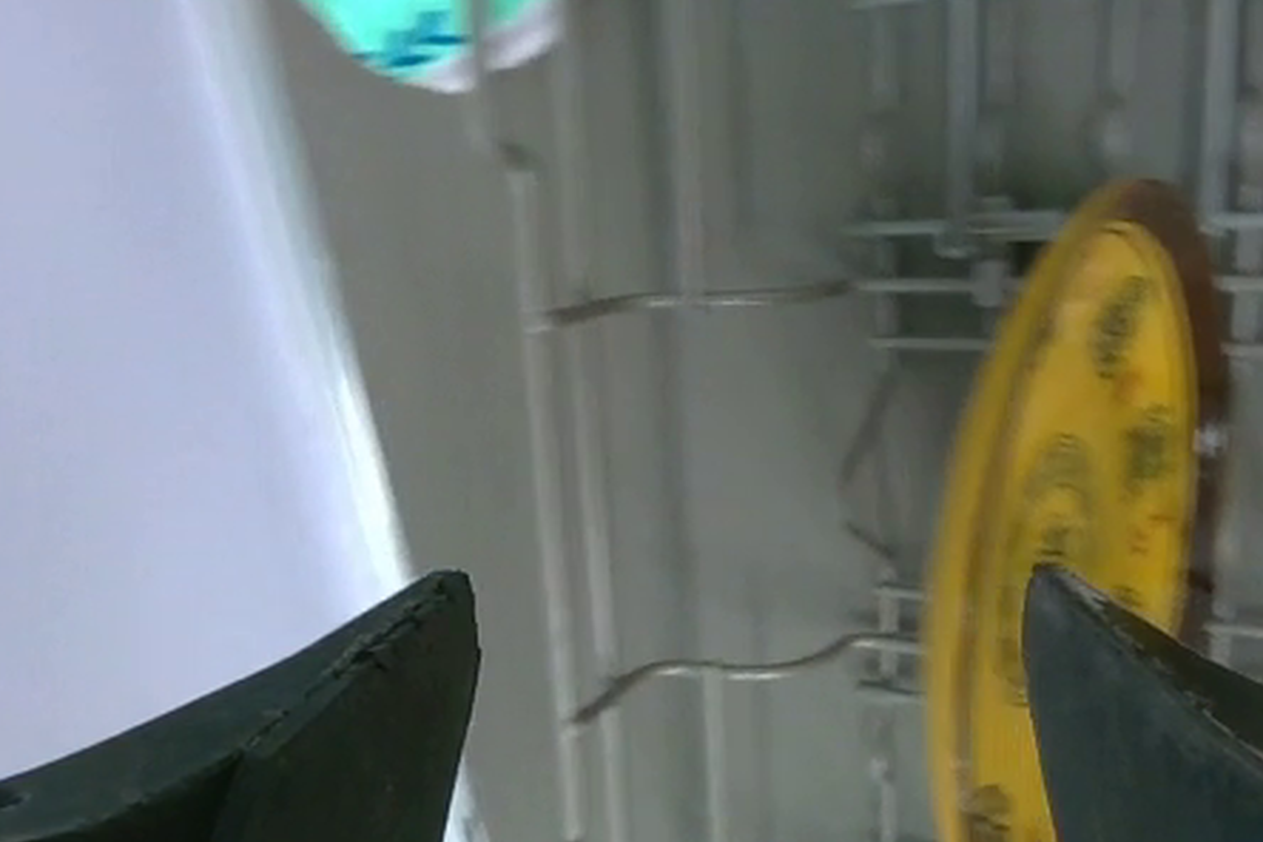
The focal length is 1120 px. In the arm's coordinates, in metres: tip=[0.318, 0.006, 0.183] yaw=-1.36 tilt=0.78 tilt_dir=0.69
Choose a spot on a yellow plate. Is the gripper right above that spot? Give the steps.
Yellow plate: at (1085, 453)
Spot straight below the gripper: (1008, 417)
Offset right in the image ≈ 0.027 m
Offset up in the image ≈ 0.001 m
Image right, in the arm's axes = (cos(yaw), sin(yaw)) = (cos(-1.36), sin(-1.36)) = (0.209, -0.978)
Image up, in the arm's axes = (-sin(yaw), cos(yaw)) = (0.978, 0.209)
Move = offset right × image right + offset up × image up = 0.027 × (0.209, -0.978) + 0.001 × (0.978, 0.209) = (0.007, -0.026) m
New position = tip + move = (0.318, 0.006) + (0.007, -0.026) = (0.325, -0.020) m
Distance to move = √(0.007² + (-0.026)²) = 0.027 m
Lined up (within 0.02 m)? 0.027 ≥ 0.02, so no
